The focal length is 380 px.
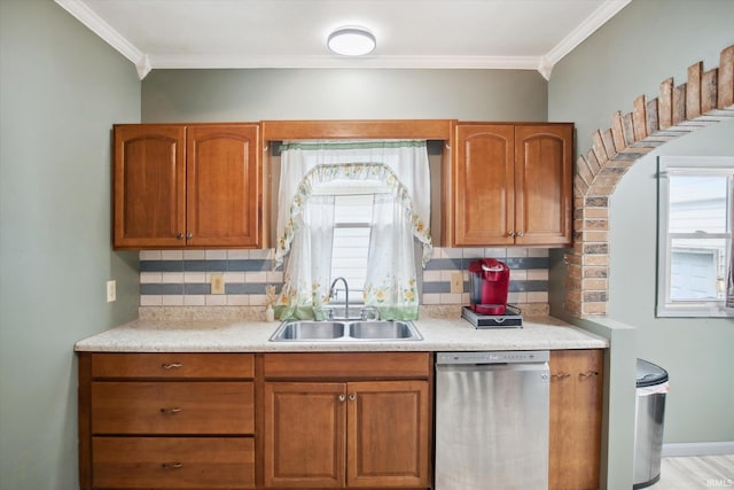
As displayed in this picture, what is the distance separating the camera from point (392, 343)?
2010 mm

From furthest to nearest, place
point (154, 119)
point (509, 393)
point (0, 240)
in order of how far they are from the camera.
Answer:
1. point (154, 119)
2. point (509, 393)
3. point (0, 240)

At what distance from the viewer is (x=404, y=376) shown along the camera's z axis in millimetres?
2027

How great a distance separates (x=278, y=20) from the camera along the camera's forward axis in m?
2.09

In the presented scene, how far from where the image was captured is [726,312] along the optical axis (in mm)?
2625

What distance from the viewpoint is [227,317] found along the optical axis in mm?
2629

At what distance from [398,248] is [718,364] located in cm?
236

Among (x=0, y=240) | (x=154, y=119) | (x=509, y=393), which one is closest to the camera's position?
(x=0, y=240)

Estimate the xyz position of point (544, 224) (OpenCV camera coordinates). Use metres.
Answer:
(1.10, -0.13, 2.34)

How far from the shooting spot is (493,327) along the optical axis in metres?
2.29

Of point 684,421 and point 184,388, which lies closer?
point 184,388

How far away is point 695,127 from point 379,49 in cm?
174

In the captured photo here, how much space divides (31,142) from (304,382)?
1724mm

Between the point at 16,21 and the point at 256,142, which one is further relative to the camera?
the point at 256,142

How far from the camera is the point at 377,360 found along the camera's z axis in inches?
79.7

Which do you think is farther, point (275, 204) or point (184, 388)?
point (275, 204)

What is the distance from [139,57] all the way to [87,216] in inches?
44.9

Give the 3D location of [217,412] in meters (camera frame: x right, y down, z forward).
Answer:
(-0.80, 0.89, 2.02)

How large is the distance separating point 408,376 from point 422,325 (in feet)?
1.48

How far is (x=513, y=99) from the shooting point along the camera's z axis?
2.61m

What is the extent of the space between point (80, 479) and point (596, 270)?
311 centimetres

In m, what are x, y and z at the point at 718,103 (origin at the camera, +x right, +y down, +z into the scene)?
(1.31, -0.53, 1.41)

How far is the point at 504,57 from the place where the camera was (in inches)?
100
